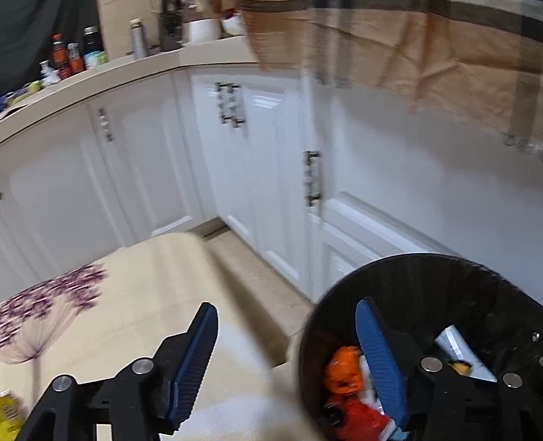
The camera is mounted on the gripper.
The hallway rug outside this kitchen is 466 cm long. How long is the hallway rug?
466 cm
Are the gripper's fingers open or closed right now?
Open
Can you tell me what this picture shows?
A dark gripper is seen in a kitchen with white cabinets, beside a pale table and a round black container holding some red and white items.
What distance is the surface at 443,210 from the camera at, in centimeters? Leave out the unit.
36.1
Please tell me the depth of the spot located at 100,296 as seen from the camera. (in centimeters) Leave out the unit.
22.2
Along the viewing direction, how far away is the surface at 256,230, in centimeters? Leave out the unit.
96.6
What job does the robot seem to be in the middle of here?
Possibly putting items into a bin
